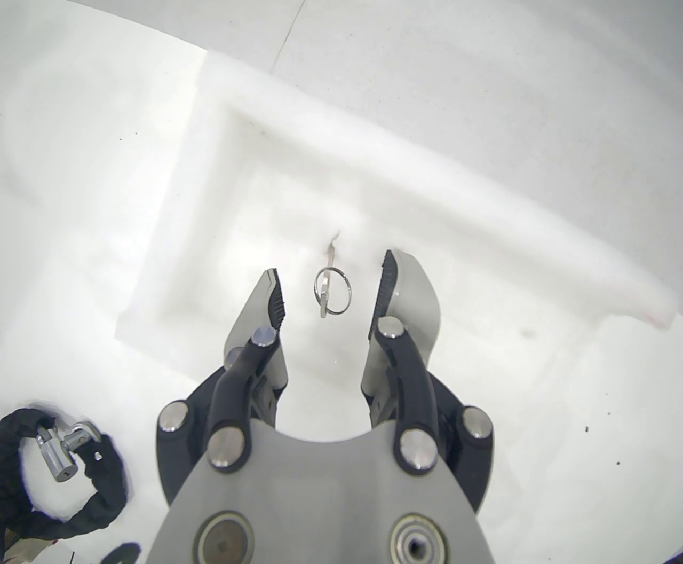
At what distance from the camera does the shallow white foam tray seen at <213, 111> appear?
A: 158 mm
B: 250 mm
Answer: A: 158 mm
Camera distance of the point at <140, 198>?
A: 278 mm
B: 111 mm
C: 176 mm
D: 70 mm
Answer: C: 176 mm
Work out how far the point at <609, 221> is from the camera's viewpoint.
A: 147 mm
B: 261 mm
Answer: A: 147 mm
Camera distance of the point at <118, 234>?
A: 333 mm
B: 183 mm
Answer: B: 183 mm
